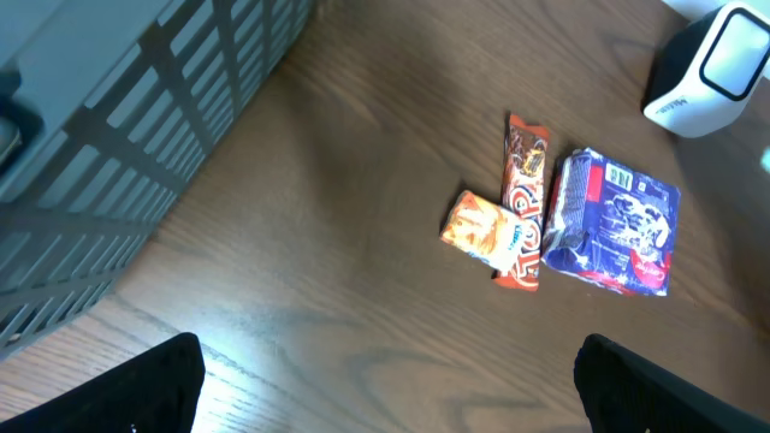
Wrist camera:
how far from the packet at (525, 137) are the gripper tips right now
Options: 6.9 inches | 14.3 inches
14.3 inches
How far is the fingertip position from the grey slatted basket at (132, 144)?
Options: 2.1 inches | 6.4 inches | 3.1 inches | 4.4 inches
6.4 inches
